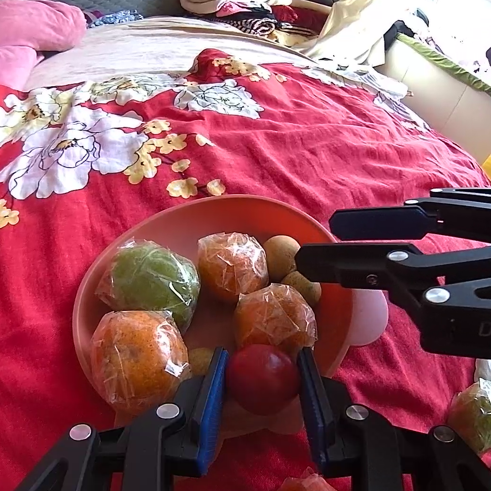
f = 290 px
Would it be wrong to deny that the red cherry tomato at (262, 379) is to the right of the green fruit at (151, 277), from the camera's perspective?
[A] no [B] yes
[B]
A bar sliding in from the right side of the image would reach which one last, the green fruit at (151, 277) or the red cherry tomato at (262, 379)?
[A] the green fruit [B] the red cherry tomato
[A]
